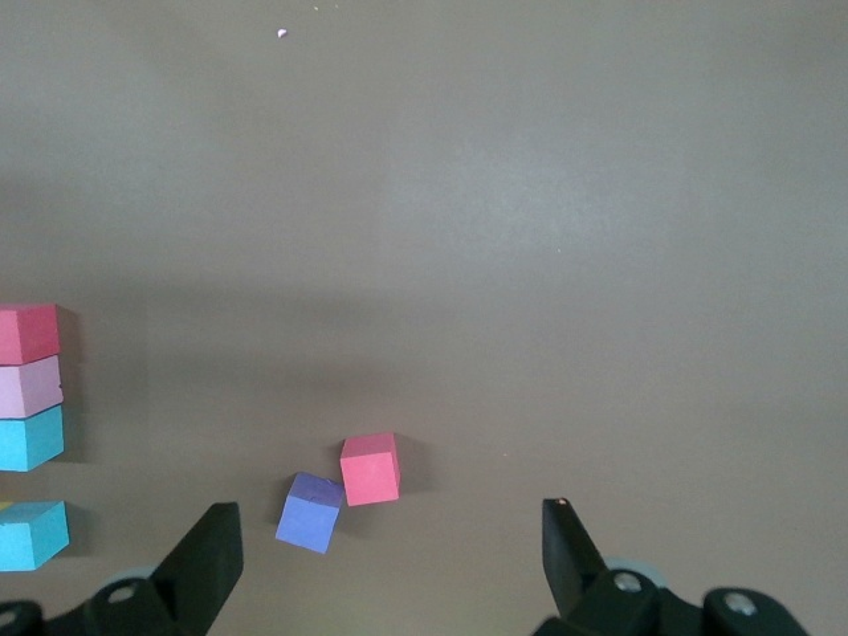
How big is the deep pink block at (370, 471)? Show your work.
Real span: about 7.6 cm
Edge pixels: (365, 436), (375, 502)
Span in pixels = sqrt((375 - 365)^2 + (502 - 436)^2) = 67 px
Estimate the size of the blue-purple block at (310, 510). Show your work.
Real span: about 7.8 cm
Edge pixels: (300, 546), (320, 479)
Span in pixels = sqrt((320 - 300)^2 + (546 - 479)^2) = 70 px
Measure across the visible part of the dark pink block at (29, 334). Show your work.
Real span: about 6.5 cm
Edge pixels: (29, 305), (29, 362)
Span in pixels = 362 - 305 = 57 px
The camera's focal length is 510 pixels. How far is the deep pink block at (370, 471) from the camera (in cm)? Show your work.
Depth = focal length * real span / span in pixels = 510 * 7.6 / 67 = 57.9 cm
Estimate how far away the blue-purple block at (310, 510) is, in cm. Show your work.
Depth = focal length * real span / span in pixels = 510 * 7.8 / 70 = 56.8 cm
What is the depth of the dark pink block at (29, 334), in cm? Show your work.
Depth = focal length * real span / span in pixels = 510 * 6.5 / 57 = 58.2 cm
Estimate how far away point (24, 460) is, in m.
0.577
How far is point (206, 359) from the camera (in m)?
0.621
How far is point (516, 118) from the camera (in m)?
0.577
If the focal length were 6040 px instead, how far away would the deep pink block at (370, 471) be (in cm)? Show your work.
Depth = focal length * real span / span in pixels = 6040 * 7.6 / 67 = 685.1 cm
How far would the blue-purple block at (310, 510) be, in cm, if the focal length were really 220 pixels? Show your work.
Depth = focal length * real span / span in pixels = 220 * 7.8 / 70 = 24.5 cm
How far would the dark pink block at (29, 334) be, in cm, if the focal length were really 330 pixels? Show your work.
Depth = focal length * real span / span in pixels = 330 * 6.5 / 57 = 37.6 cm
